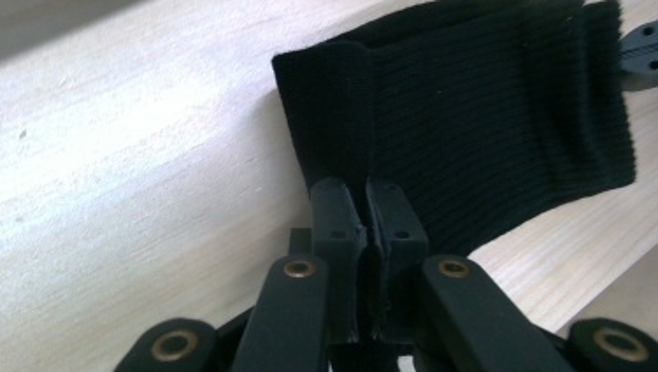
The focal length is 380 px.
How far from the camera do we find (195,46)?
123 millimetres

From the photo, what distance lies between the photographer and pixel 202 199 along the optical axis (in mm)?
122

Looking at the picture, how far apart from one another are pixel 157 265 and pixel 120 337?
0.94 inches

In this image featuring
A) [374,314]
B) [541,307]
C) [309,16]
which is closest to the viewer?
[374,314]

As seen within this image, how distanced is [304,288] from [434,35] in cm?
8.1

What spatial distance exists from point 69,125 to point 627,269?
9.50 inches

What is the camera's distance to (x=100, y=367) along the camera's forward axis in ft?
0.367

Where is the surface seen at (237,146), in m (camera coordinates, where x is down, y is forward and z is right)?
(-0.013, 0.127, -0.031)

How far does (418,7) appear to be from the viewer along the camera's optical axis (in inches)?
4.51

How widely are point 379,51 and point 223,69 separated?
0.055m

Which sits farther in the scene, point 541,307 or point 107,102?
point 541,307

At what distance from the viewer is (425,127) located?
0.348ft

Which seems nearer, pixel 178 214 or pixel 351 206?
pixel 351 206

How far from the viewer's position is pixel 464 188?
4.32 inches

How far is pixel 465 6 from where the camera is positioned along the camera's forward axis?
11.9 cm

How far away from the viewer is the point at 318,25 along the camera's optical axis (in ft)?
0.450

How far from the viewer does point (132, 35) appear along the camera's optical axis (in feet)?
0.381

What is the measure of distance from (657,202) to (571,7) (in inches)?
5.53

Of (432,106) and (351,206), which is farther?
(432,106)

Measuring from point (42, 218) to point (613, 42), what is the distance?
18.6 cm

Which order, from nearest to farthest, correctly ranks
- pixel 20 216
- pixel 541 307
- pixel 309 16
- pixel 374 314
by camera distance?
pixel 374 314
pixel 20 216
pixel 309 16
pixel 541 307

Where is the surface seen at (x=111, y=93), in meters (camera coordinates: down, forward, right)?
(-0.028, 0.114, -0.067)

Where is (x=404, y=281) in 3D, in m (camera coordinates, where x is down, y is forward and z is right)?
(0.019, 0.077, 0.015)
